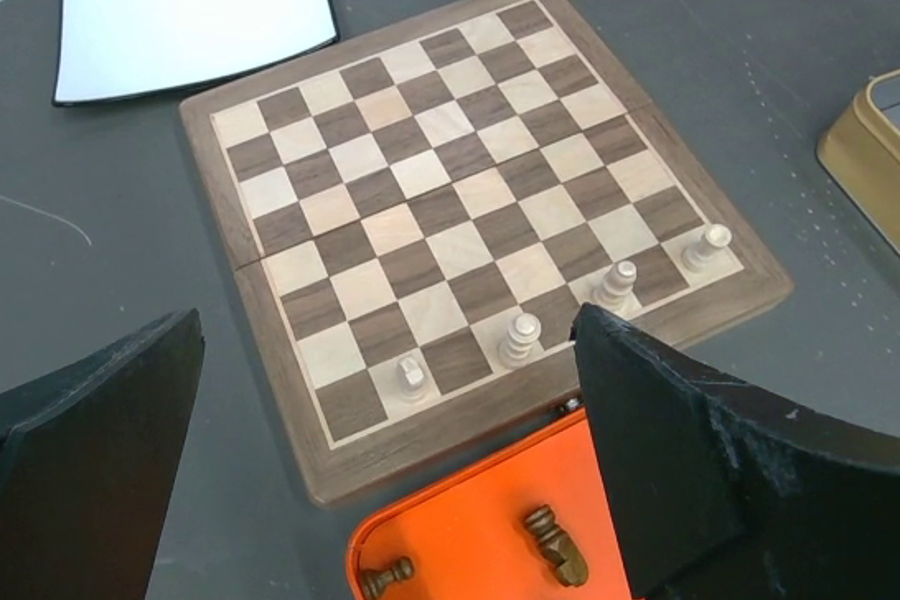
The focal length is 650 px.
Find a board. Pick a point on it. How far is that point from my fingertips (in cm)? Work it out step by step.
Where the fingertips would meet: at (385, 324), depth ≈ 14.9 cm
Board: at (482, 216), depth ≈ 38.9 cm
Forward = object depth - fingertip depth = 38.9 - 14.9 = 24.0 cm
Right of the fingertips ≈ 6.0 cm
Down from the fingertips ≈ -3.4 cm
Straight-line distance = sqrt(forward^2 + right^2 + down^2) = sqrt(24.0^2 + 6.0^2 + (-3.4)^2) = 25.0 cm
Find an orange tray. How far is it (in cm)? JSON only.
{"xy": [464, 529], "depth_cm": 33.0}
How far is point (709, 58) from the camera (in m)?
0.464
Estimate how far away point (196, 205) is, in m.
0.438
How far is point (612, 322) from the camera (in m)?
0.129
